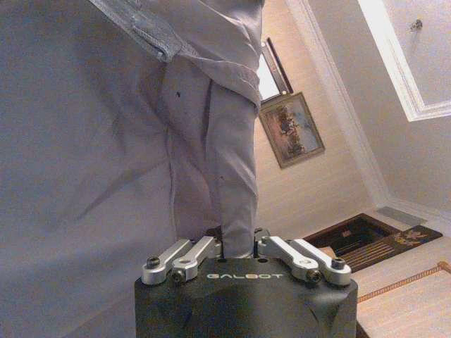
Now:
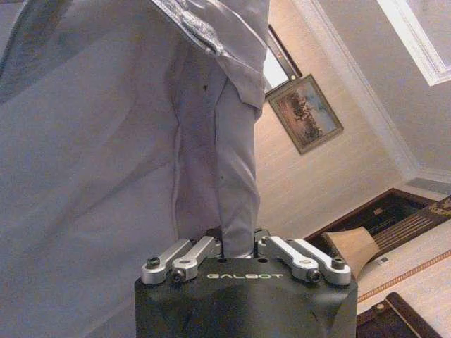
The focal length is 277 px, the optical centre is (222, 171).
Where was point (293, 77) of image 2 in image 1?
[284, 92]
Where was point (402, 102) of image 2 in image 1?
[382, 132]
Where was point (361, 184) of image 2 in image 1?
[334, 205]
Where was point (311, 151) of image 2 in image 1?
[291, 167]
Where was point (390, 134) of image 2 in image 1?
[367, 161]
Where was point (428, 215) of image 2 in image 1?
[391, 243]
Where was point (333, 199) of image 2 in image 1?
[306, 216]
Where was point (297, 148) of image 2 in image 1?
[278, 162]
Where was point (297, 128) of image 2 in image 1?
[280, 142]
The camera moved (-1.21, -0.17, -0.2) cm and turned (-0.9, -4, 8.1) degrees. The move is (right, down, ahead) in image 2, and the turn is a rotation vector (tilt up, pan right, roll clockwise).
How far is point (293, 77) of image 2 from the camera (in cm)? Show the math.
In image 1: (284, 92)
Lens distortion: small
Without the rotation = (284, 92) rotated by (0.9, 4, -8.1) degrees = (293, 76)
Parallax in y = 76 - 77 = -1 px, too small to triangulate
Depth by eye: about 343.6 cm
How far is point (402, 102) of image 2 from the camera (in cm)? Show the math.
In image 1: (382, 132)
Lens distortion: small
Without the rotation = (382, 132) rotated by (0.9, 4, -8.1) degrees = (402, 101)
Parallax in y = 101 - 102 = -1 px, too small to triangulate
Depth by eye: about 298.7 cm
